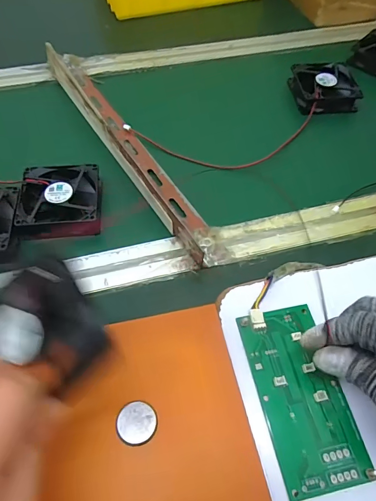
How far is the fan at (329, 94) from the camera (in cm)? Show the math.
Edges: (289, 88), (360, 89)
Actual size ≈ 9.9 cm
Size in pixels = √((360 − 289)² + (89 − 88)²) = 71 px
Focal length ≈ 380 px
Distance = focal length × actual size ÷ size in pixels = 380 × 9.9 ÷ 71 = 53.0 cm
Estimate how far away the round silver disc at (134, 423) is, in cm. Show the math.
Edges: (136, 401), (136, 446)
Actual size ≈ 3.3 cm
Size in pixels = 446 − 401 = 45 px
Distance = focal length × actual size ÷ size in pixels = 380 × 3.3 ÷ 45 = 27.9 cm
